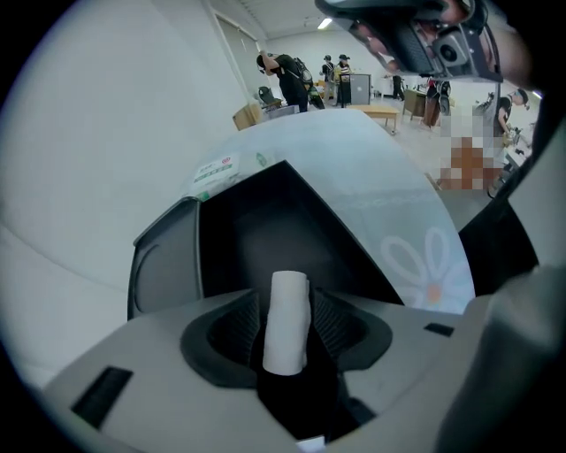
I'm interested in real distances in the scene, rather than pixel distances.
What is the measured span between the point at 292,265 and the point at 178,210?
0.153 metres

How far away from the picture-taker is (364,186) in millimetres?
174

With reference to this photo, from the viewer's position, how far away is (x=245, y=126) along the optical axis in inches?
44.11

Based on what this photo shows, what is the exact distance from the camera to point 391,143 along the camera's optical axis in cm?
21.0

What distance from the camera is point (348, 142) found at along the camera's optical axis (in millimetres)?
240

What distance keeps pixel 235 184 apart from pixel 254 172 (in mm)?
37

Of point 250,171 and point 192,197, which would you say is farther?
point 250,171

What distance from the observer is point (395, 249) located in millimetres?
122

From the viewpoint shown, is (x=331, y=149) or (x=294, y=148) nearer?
(x=331, y=149)

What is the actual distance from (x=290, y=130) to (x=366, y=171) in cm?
25.7

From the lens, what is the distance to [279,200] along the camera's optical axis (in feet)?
0.635

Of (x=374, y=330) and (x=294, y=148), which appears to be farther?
(x=294, y=148)

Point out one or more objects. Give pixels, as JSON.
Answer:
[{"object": "white roll", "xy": [287, 332]}]

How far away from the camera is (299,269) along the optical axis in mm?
141

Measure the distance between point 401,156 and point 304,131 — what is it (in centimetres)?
23.7

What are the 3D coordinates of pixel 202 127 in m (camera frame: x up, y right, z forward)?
(0.583, -0.491, 0.624)

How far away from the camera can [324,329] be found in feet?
0.252

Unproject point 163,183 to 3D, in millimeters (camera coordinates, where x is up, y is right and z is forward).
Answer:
(168, -494, 420)
